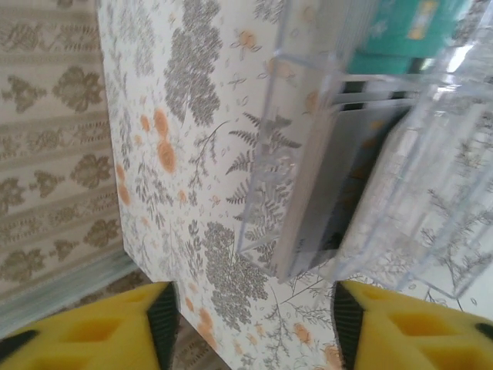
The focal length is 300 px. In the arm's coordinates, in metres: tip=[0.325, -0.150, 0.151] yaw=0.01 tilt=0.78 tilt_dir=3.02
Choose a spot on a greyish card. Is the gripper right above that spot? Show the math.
Greyish card: at (320, 200)
Where the gripper would land: (368, 212)
Gap right in the picture ≈ -0.007 m
Gap up in the picture ≈ 0.015 m
Picture right, in the arm's axes = (cos(yaw), sin(yaw)) = (cos(0.01), sin(0.01)) = (1.000, 0.010)
Picture up, in the arm's axes = (-sin(yaw), cos(yaw)) = (-0.010, 1.000)
Move = gap right * picture right + gap up * picture up = -0.007 * (1.000, 0.010) + 0.015 * (-0.010, 1.000) = (-0.007, 0.015) m
Goal = tip + move = (0.325, -0.150) + (-0.007, 0.015) = (0.318, -0.135) m
Length of the move = sqrt((-0.007)^2 + 0.015^2) = 0.017 m
Lined up (within 0.02 m)? 0.017 < 0.02, so yes
